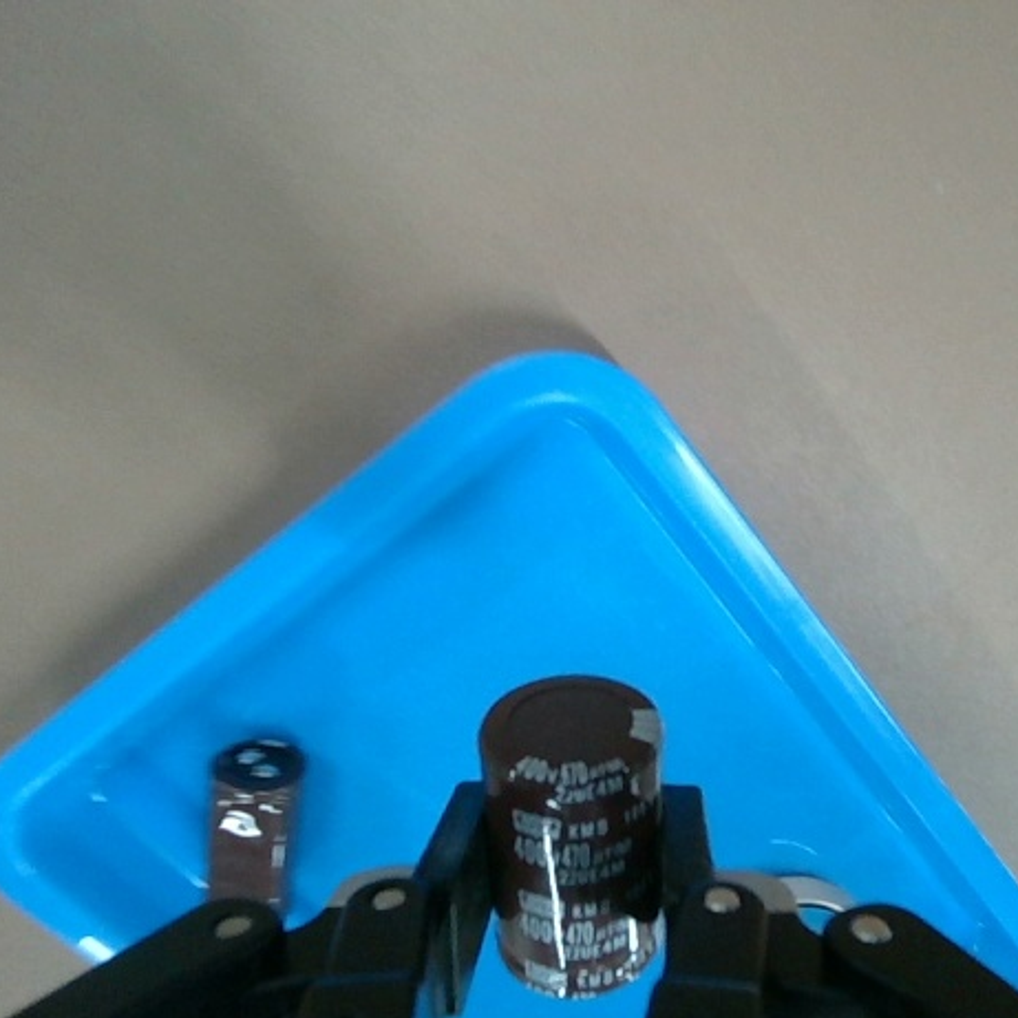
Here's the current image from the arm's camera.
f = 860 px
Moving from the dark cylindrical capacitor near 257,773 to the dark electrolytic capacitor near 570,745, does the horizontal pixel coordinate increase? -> yes
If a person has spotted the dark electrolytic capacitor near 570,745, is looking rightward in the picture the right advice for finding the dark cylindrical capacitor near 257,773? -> no
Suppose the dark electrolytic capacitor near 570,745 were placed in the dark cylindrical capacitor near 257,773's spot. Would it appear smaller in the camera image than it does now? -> yes
